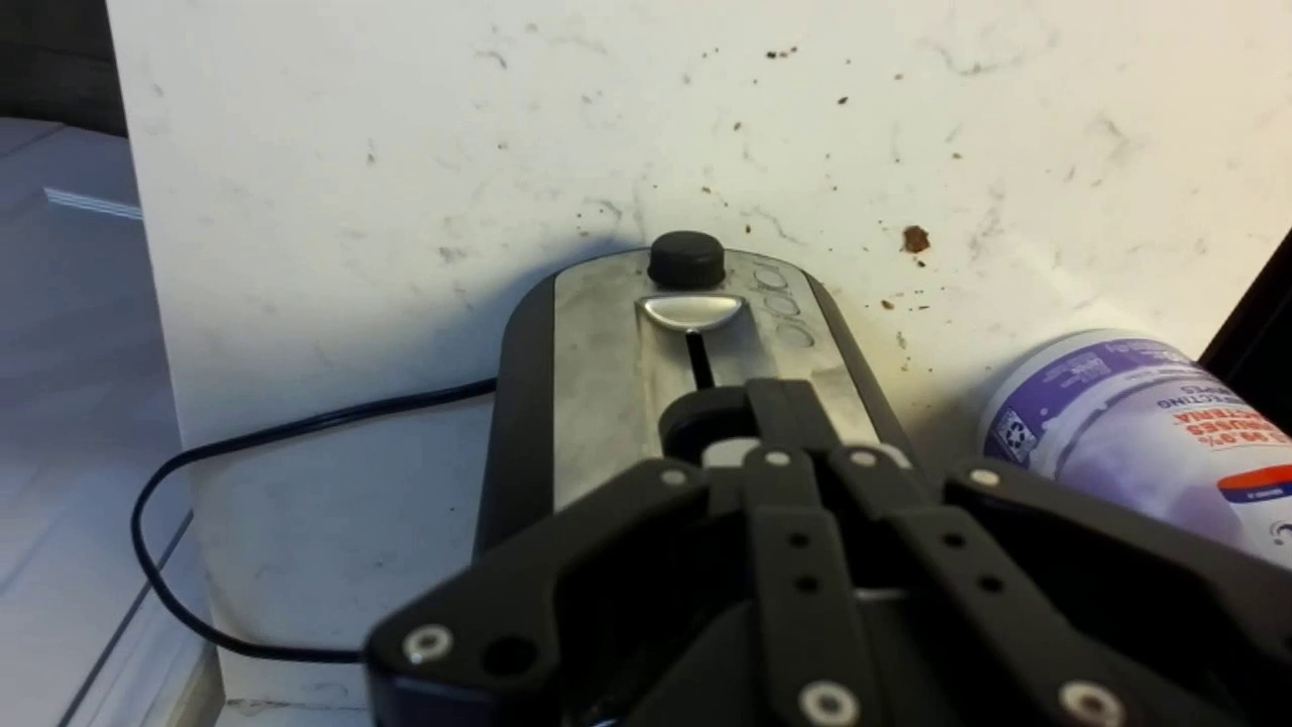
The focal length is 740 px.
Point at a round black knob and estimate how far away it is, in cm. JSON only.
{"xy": [683, 269], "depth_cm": 27.0}
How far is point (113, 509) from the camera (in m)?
0.58
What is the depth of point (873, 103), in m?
0.29
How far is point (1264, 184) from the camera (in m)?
0.32
